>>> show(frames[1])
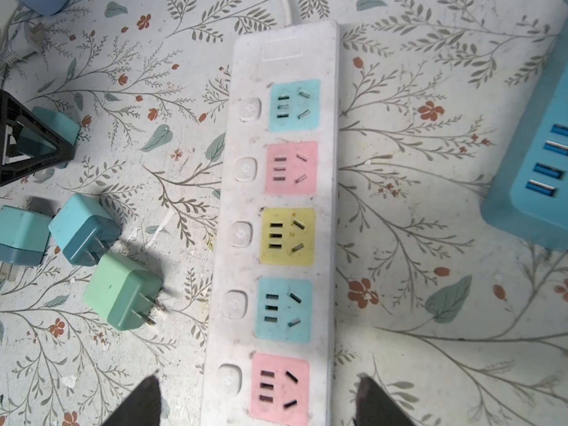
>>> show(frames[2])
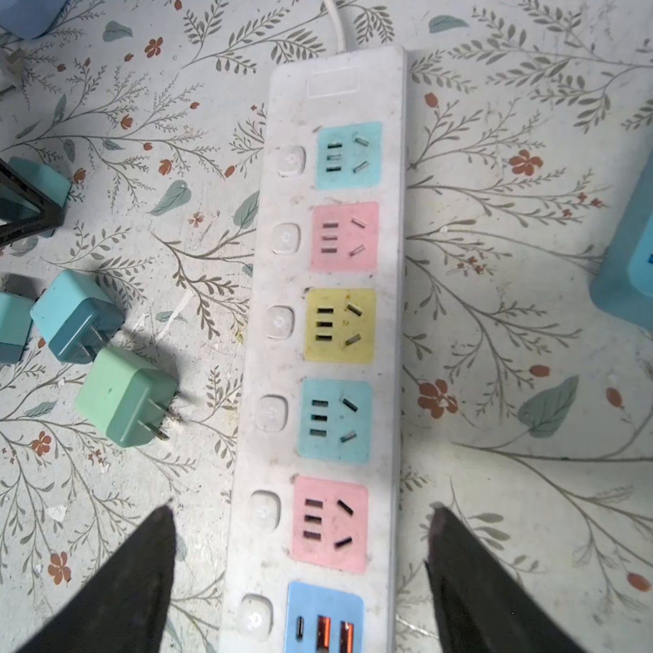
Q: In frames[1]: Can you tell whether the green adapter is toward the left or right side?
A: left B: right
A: A
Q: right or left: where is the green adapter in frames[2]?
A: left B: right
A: A
